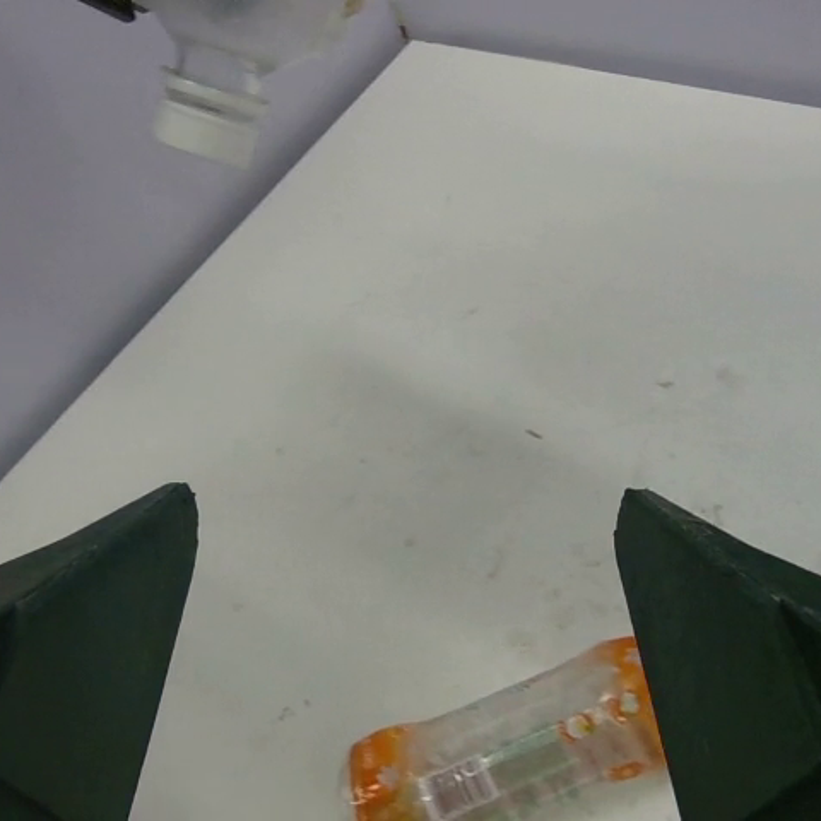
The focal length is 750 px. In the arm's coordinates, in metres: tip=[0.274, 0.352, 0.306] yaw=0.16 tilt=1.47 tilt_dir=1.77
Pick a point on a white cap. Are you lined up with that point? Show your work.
White cap: at (206, 118)
Where the gripper would land, going straight down: (586, 730)
Error right in the image ≈ -0.056 m
Error up in the image ≈ 0.124 m
Image right, in the arm's axes = (cos(yaw), sin(yaw)) = (cos(0.16), sin(0.16)) = (0.987, 0.159)
Image up, in the arm's axes = (-sin(yaw), cos(yaw)) = (-0.159, 0.987)
Move = error right × image right + error up × image up = -0.056 × (0.987, 0.159) + 0.124 × (-0.159, 0.987) = (-0.075, 0.113) m
New position = tip + move = (0.274, 0.352) + (-0.075, 0.113) = (0.199, 0.465) m
Length of the move = √((-0.075)² + 0.113²) = 0.136 m
Lined up (within 0.02 m)? 0.136 ≥ 0.02, so no
